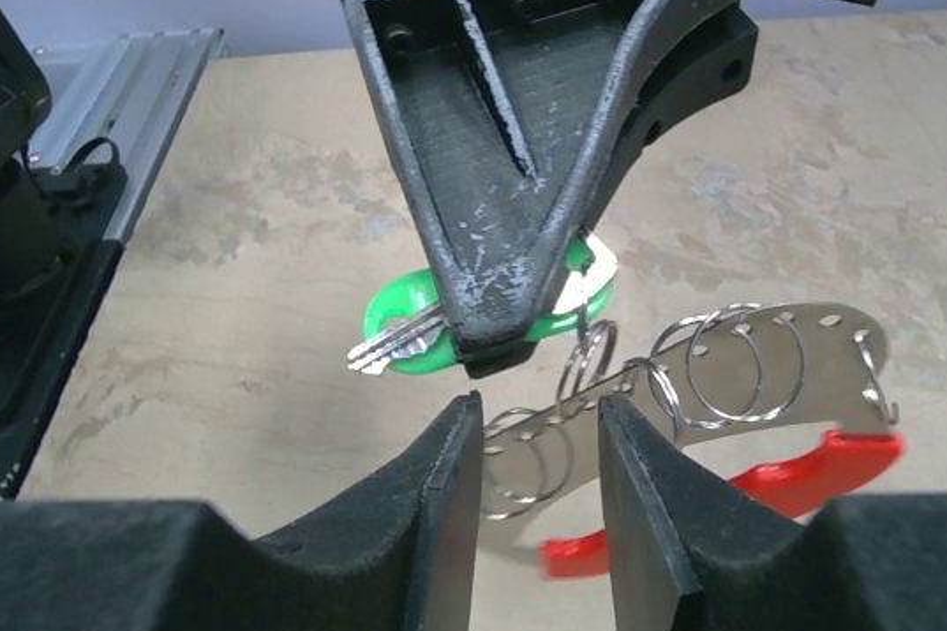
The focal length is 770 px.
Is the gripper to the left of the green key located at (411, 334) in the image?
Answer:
nope
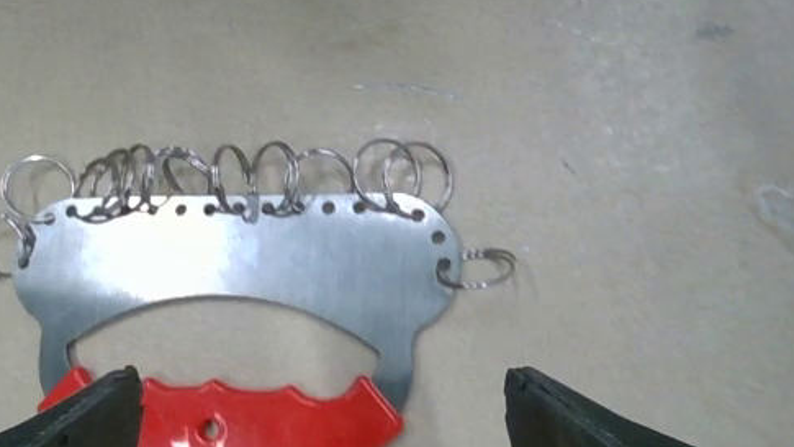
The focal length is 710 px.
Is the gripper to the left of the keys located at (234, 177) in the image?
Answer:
nope
